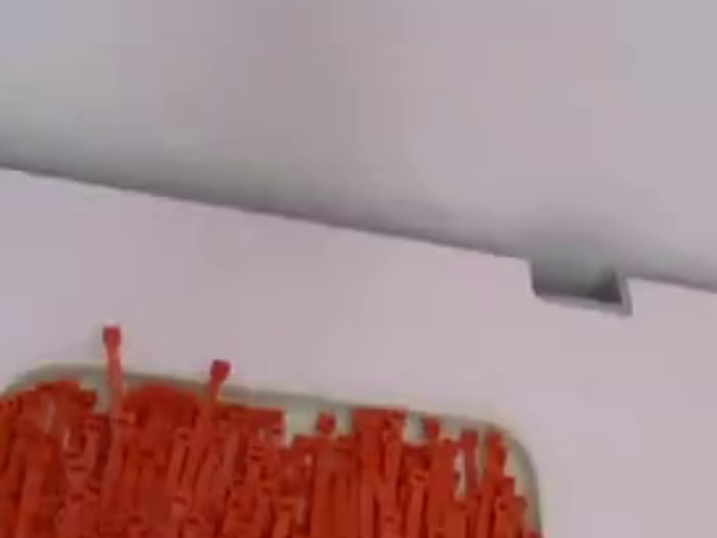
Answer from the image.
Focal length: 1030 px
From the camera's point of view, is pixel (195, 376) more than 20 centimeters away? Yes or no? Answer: yes
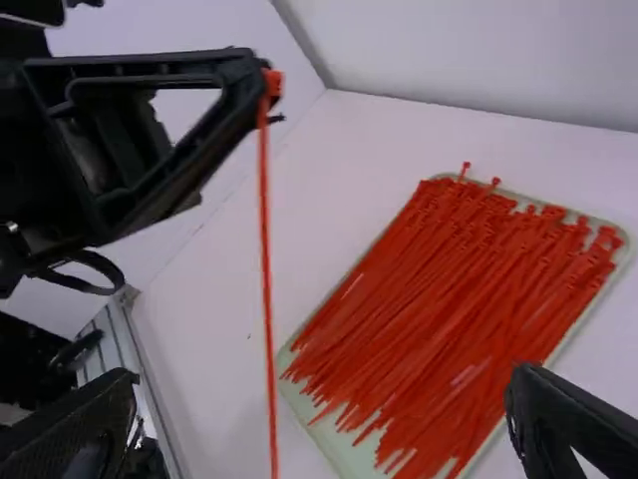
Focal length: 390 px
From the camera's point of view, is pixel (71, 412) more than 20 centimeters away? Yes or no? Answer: no
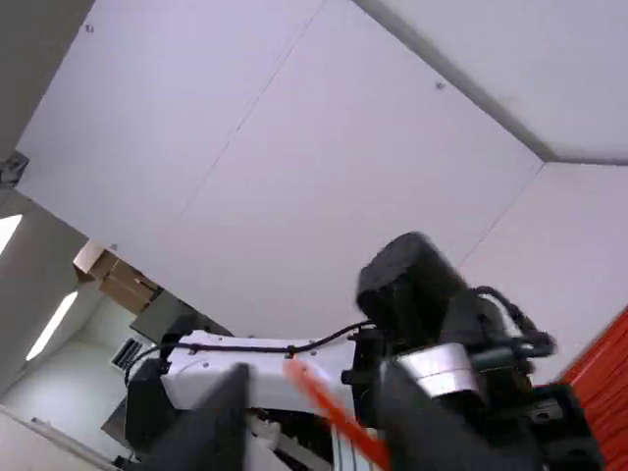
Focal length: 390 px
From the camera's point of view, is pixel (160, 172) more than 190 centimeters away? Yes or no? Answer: no
